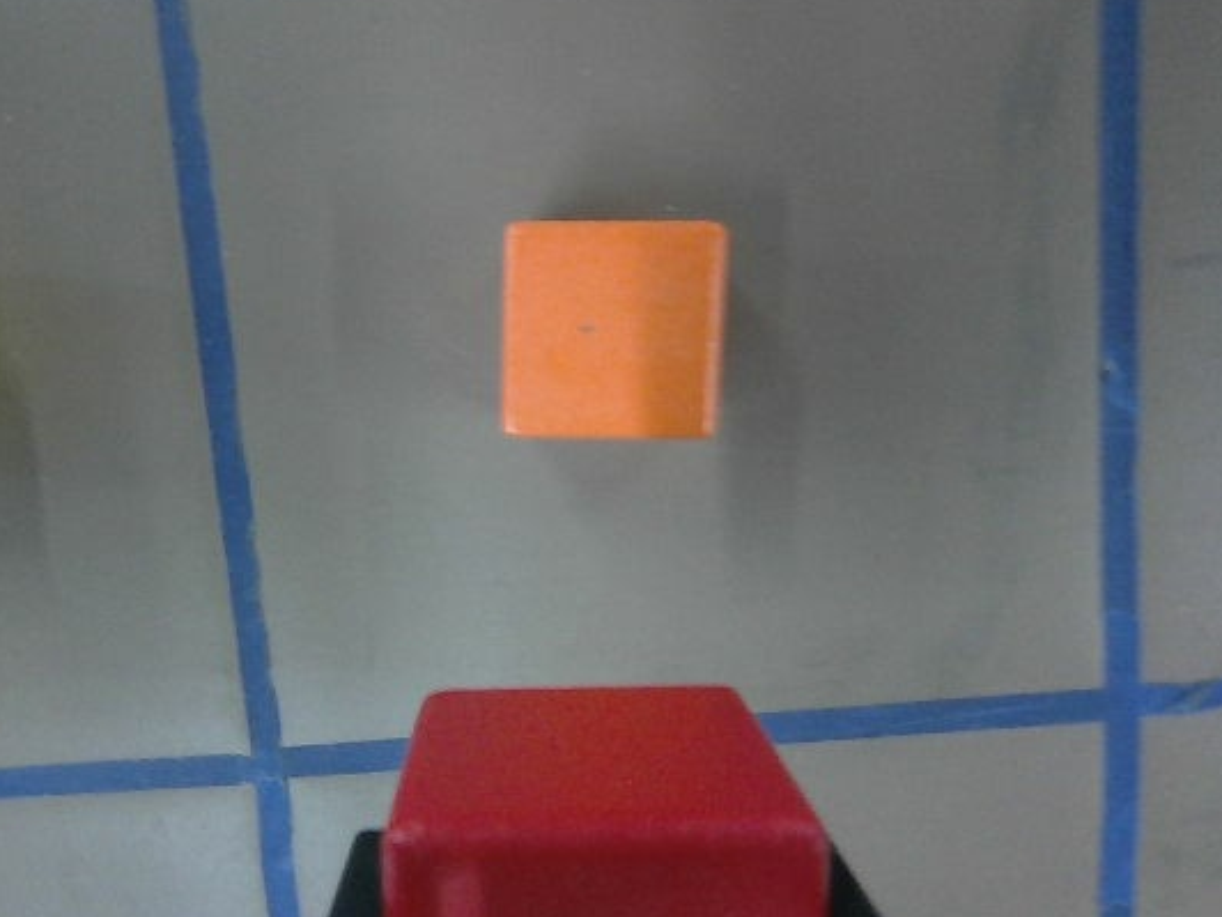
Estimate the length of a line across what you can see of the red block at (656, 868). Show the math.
True span ≈ 5.1 cm
Opposite edges: (384, 868), (828, 868)
Apparent span = 828 − 384 = 444 px
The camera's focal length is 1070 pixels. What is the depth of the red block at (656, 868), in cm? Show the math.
Depth = focal length × true span / apparent span = 1070 × 5.1 / 444 = 12.3 cm
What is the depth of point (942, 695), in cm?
30.2
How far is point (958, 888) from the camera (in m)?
0.31
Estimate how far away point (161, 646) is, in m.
0.32
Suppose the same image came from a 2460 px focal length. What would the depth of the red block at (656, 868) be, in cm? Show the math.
Depth = focal length × true span / apparent span = 2460 × 5.1 / 444 = 28.3 cm
